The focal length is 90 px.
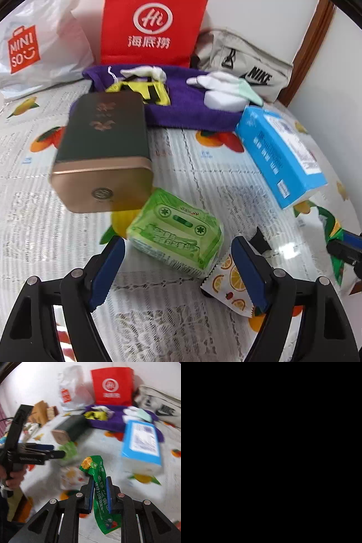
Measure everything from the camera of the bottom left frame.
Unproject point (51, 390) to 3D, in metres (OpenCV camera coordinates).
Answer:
(-0.444, -0.662, 0.677)

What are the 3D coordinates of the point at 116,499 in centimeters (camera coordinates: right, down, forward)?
(2.3, 4.4, 7.0)

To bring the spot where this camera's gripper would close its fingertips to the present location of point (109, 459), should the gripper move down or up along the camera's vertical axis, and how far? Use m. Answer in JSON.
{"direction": "up", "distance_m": 0.024}

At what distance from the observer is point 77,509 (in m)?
0.06

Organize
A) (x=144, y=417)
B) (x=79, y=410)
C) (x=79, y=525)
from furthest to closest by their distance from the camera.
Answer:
(x=79, y=410), (x=144, y=417), (x=79, y=525)

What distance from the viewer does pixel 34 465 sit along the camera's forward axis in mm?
266

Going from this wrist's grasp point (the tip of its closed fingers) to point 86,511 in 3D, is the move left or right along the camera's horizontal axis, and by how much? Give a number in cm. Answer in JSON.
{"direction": "left", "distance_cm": 2.0}

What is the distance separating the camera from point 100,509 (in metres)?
0.09

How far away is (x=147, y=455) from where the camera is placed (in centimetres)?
14.2

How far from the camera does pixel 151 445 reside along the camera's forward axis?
155 mm

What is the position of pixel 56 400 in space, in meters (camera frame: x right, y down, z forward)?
(-0.380, -0.561, 0.746)

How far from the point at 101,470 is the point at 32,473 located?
0.836ft

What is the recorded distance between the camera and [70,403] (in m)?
0.49

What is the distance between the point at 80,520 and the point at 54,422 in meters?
0.53

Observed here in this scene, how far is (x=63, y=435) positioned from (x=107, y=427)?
0.15m

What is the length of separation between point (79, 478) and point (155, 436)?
8.66 inches

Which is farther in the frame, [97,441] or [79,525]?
[97,441]

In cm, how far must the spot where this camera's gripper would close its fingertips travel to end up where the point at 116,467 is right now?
9.2

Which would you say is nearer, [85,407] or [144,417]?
[144,417]

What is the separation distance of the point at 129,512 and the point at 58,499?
174mm

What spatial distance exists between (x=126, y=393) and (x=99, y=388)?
6.43 inches

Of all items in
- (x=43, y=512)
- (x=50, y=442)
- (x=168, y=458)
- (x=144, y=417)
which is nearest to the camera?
(x=43, y=512)

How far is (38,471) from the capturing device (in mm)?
242

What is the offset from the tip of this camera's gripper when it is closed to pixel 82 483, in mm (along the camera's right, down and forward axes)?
(-34, 29, 63)

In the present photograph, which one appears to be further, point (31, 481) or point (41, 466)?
point (41, 466)

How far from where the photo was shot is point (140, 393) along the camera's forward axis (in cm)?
32.7

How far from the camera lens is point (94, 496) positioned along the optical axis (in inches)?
3.91
